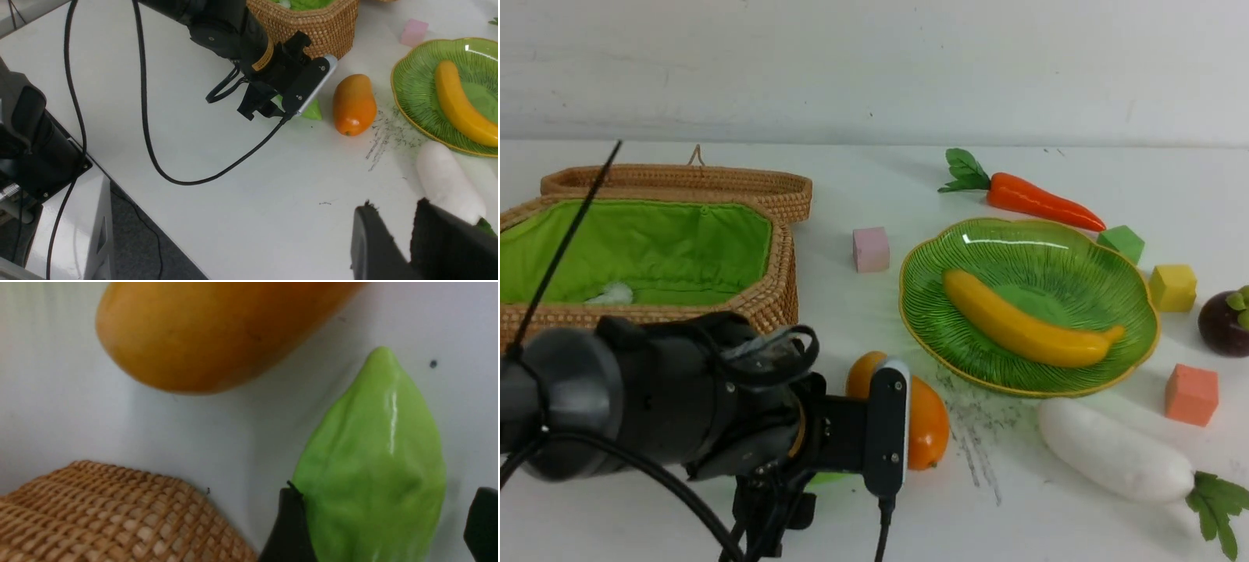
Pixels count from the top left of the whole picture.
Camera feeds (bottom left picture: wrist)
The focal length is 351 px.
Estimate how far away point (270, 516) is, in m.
0.162
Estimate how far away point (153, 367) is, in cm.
11.6
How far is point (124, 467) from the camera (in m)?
0.203
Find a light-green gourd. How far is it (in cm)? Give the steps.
Pixel: (373, 457)
Edge pixels: (302, 454), (441, 454)
Size in the image = 441 - 302 = 139 px
Actual size ≈ 4.4 cm
Distance from the camera = focal length · actual size / size in the image = 351 · 4.4 / 139 = 11.1 cm
